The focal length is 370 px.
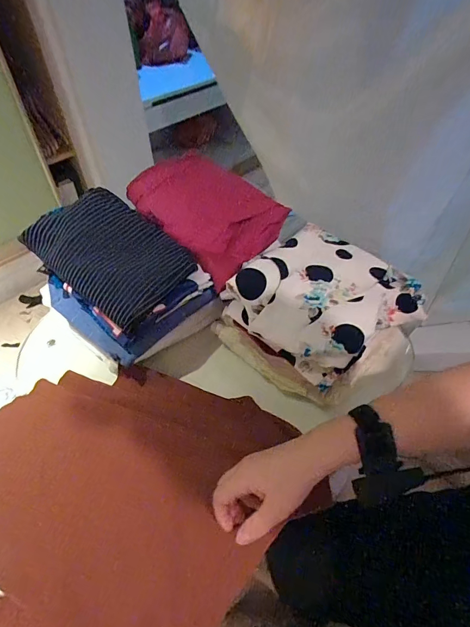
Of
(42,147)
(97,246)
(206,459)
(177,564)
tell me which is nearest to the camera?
(177,564)

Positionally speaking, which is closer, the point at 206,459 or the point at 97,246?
the point at 206,459

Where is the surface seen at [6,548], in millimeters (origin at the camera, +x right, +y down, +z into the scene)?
(-244, 251, 401)

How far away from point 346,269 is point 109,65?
1.005m

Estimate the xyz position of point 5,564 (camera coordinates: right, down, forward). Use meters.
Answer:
(-0.240, 0.262, 0.392)

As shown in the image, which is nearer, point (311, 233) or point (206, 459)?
point (206, 459)

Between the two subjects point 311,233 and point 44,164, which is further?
point 44,164

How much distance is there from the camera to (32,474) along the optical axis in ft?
1.485

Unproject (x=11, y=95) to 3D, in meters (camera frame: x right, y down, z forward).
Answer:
(-0.657, -0.641, 1.103)

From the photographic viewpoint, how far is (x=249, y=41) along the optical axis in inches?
26.94

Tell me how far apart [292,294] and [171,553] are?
36.5 centimetres

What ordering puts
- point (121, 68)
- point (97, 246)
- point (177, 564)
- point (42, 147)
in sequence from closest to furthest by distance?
point (177, 564), point (97, 246), point (121, 68), point (42, 147)

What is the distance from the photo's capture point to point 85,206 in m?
0.559

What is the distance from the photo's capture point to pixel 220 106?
107.1cm

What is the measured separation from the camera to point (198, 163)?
0.594 meters

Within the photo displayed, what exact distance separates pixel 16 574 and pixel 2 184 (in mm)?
1261

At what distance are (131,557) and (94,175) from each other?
132.0 centimetres

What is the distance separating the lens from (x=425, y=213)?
94.6 centimetres

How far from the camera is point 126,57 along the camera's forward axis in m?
1.093

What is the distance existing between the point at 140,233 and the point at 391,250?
788 millimetres

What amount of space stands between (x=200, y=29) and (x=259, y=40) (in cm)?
22.0

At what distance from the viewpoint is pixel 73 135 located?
1.279 m

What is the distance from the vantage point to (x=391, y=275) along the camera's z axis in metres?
0.591
